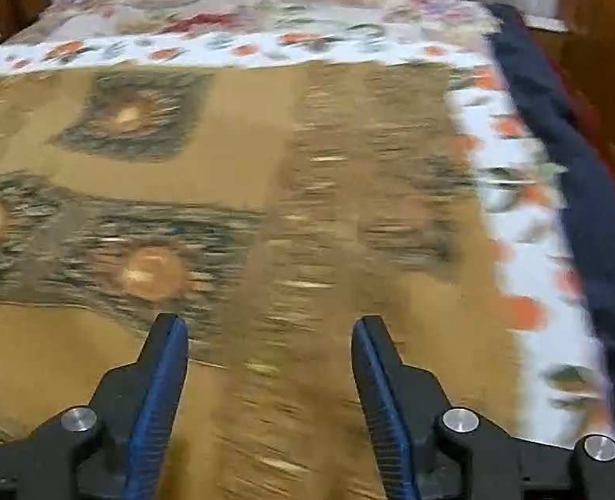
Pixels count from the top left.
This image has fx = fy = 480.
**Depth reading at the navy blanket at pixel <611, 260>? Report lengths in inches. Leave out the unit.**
23.2

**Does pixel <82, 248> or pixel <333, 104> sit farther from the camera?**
pixel <333, 104>

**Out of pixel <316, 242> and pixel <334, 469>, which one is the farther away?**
pixel <316, 242>

